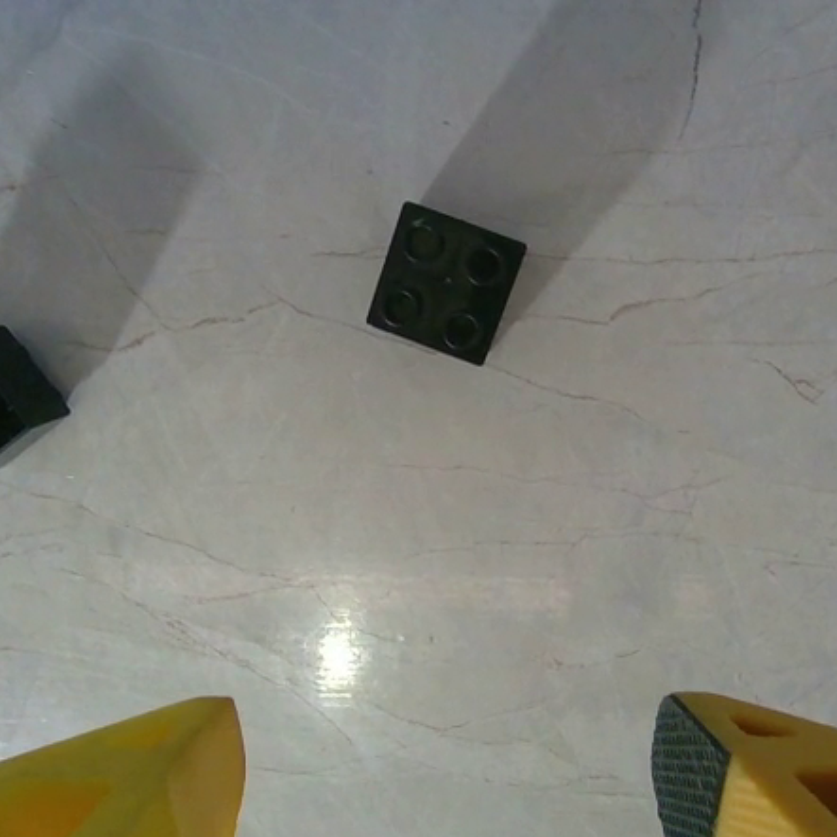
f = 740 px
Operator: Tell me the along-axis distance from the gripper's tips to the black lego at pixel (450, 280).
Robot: Estimated 111 mm.
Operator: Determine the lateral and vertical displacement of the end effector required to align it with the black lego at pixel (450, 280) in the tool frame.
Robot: It's 1 mm to the right and 31 mm up in the gripper's frame.
